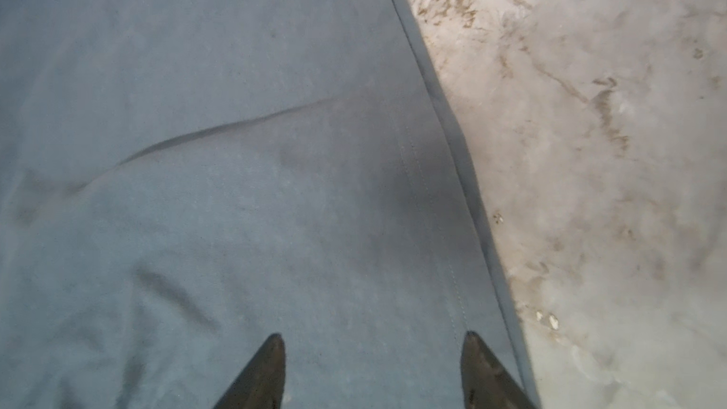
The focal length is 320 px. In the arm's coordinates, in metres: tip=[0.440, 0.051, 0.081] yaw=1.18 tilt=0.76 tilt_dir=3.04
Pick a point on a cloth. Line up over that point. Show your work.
Cloth: pixel (201, 177)
Where the gripper would land: (404, 314)
Error right in the picture ~ -0.121 m
Error up in the picture ~ 0.069 m
Picture right, in the arm's axes = (cos(yaw), sin(yaw)) = (cos(1.18), sin(1.18)) = (0.381, 0.925)
Picture up, in the arm's axes = (-sin(yaw), cos(yaw)) = (-0.925, 0.381)
Move = error right * picture right + error up * picture up = -0.121 * (0.381, 0.925) + 0.069 * (-0.925, 0.381) = (-0.110, -0.086) m
Goal = tip + move = (0.440, 0.051) + (-0.110, -0.086) = (0.330, -0.035) m
Distance to move = sqrt((-0.110)**2 + (-0.086)**2) = 0.140 m
Lined up already (within 0.02 m)? 0.140 >= 0.02, so no
